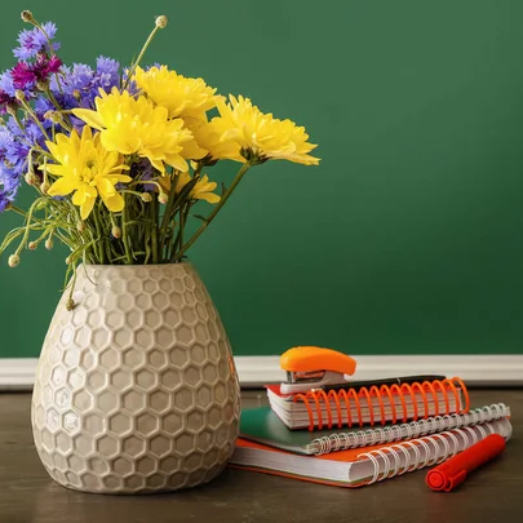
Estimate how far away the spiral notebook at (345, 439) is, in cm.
111.8
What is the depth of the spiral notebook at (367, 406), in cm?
116.4
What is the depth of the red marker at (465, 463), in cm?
107.4
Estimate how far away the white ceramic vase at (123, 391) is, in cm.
96.1
